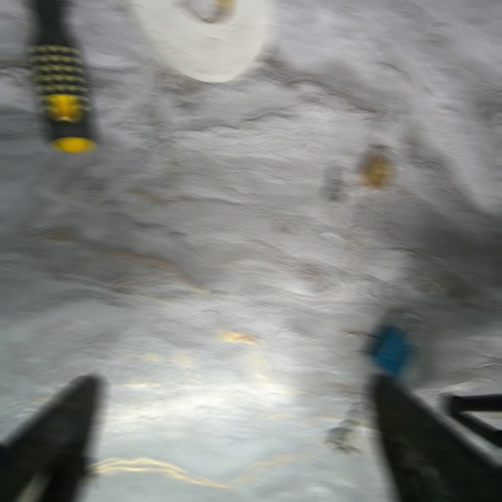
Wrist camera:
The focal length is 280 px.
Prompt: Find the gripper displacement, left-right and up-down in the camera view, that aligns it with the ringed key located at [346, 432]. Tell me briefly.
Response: Approximately 96 millimetres to the right and 162 millimetres down.

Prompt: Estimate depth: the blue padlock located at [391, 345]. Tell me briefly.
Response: That's 251 millimetres.

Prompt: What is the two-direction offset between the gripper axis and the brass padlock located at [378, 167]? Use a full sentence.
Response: The offset is 137 millimetres to the right and 22 millimetres up.

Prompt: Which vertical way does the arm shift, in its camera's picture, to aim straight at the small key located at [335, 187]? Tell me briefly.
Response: Move up in the image.

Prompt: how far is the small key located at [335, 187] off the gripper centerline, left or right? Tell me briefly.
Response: Around 92 millimetres to the right.

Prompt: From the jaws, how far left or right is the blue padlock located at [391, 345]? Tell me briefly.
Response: Looks like 140 millimetres to the right.

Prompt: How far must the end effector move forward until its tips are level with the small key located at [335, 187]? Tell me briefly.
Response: 185 millimetres in the pointing direction.

